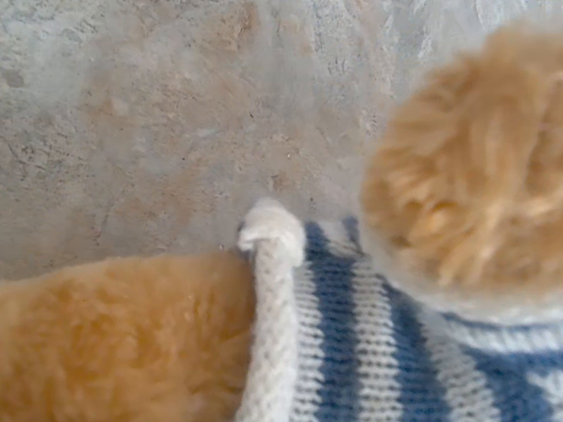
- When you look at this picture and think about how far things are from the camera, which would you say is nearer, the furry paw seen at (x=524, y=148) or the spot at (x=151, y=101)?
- the furry paw seen at (x=524, y=148)
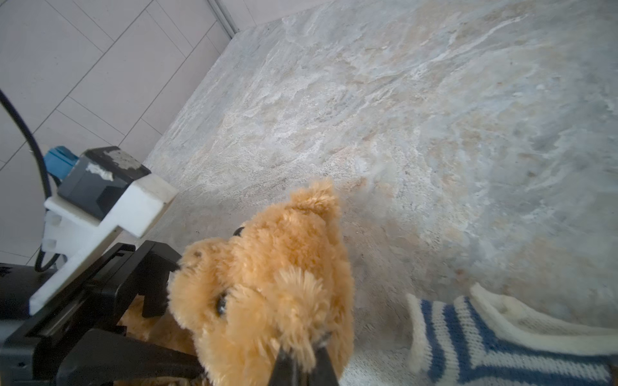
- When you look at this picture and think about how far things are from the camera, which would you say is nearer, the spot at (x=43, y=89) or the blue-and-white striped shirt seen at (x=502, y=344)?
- the blue-and-white striped shirt seen at (x=502, y=344)
